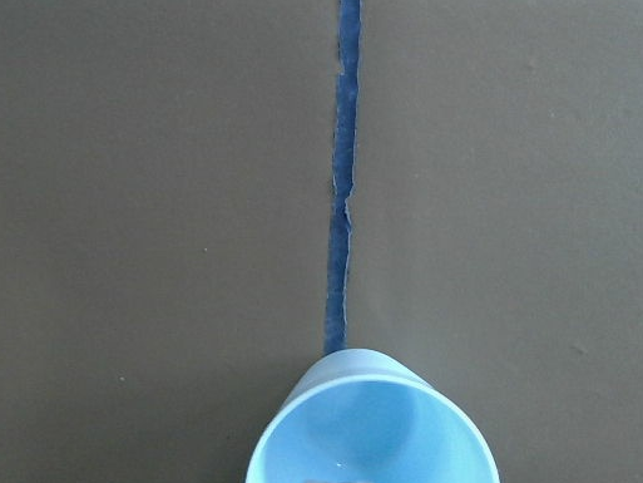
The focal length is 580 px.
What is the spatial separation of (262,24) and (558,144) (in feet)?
0.46

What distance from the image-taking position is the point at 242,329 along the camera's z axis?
25.9cm

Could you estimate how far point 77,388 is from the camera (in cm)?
26.2

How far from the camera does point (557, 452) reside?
0.26 m

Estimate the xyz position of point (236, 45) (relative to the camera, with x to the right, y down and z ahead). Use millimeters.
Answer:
(-38, -87, 254)

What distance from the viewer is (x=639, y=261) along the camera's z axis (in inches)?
10.06

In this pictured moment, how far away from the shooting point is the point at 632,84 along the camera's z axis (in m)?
0.25

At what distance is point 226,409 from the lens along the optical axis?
10.28 inches

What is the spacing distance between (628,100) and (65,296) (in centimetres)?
26.3

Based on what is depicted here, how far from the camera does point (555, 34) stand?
0.25m

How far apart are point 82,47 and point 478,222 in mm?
193

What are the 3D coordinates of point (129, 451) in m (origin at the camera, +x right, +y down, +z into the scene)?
(-0.087, 0.095, 0.263)

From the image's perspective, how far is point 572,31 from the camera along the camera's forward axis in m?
0.25

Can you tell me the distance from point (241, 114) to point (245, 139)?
0.01 m

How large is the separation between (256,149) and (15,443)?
0.567 feet

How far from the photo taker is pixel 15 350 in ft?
0.86

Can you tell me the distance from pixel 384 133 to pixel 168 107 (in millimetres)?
97

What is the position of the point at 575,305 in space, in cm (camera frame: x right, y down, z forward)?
(11.1, 2.8, 25.7)
